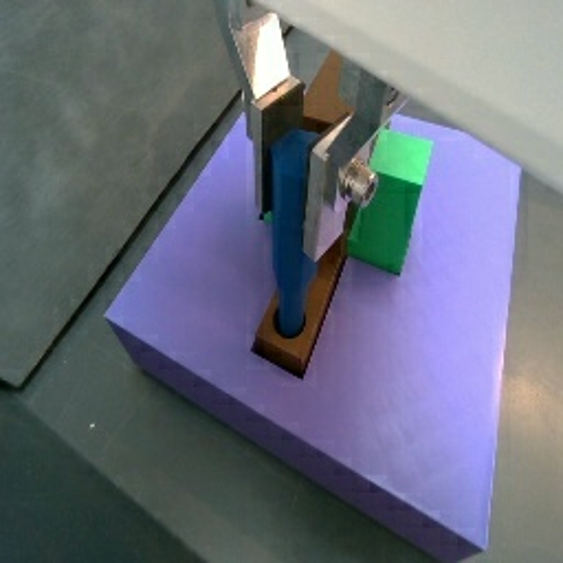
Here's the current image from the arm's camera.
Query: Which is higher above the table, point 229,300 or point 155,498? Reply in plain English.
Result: Of point 229,300 and point 155,498, point 229,300 is higher.
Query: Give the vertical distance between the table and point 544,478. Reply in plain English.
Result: Point 544,478 is 0.0 centimetres above the table.
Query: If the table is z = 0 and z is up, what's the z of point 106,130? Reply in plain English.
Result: Measured up from the table, point 106,130 is at 5.6 centimetres.
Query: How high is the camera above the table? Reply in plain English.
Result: The lens's height over the table is 23.1 centimetres.
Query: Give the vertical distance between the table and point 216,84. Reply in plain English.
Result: Measured up from the table, point 216,84 is at 2.4 centimetres.
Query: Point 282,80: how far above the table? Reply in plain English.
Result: Measured up from the table, point 282,80 is at 15.9 centimetres.
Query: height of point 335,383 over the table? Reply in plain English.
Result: Measured up from the table, point 335,383 is at 5.3 centimetres.
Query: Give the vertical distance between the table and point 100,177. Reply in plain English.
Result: Relative to the table, the height of point 100,177 is 4.2 centimetres.
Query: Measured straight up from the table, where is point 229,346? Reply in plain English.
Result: Relative to the table, the height of point 229,346 is 5.4 centimetres.
